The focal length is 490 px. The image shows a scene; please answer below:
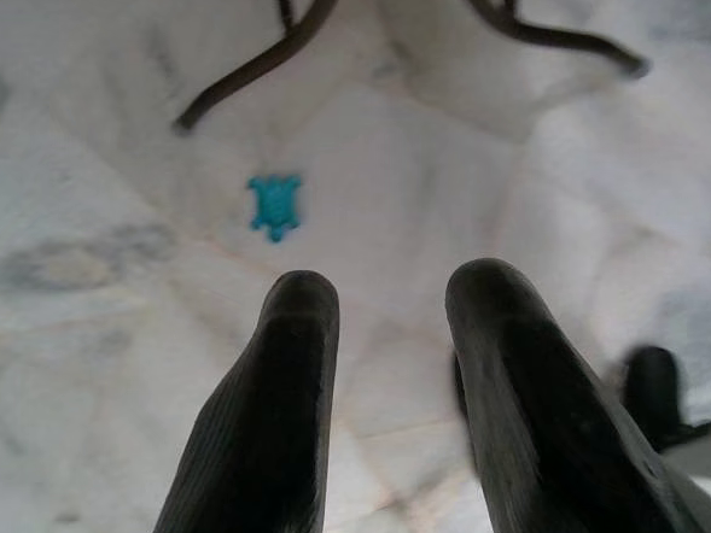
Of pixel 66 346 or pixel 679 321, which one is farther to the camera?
pixel 66 346

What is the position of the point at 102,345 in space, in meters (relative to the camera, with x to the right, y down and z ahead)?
(-0.350, 0.109, 0.691)

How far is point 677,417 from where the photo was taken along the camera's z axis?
61.0 centimetres

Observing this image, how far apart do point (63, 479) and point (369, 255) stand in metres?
0.525

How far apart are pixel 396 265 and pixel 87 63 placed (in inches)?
24.37

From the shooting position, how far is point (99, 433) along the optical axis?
2.254ft

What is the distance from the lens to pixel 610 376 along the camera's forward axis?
633mm

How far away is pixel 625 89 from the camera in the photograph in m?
0.661

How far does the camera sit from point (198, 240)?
0.682 m

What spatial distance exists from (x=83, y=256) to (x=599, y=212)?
0.703 metres

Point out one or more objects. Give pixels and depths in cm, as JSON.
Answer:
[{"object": "marble floor", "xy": [82, 343], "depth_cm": 69.4}]

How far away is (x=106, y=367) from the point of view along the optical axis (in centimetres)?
68.8

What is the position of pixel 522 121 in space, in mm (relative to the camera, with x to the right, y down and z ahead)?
(222, -194, 665)

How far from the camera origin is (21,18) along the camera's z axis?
865mm

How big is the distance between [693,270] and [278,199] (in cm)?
54.4

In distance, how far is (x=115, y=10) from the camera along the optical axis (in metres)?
0.842
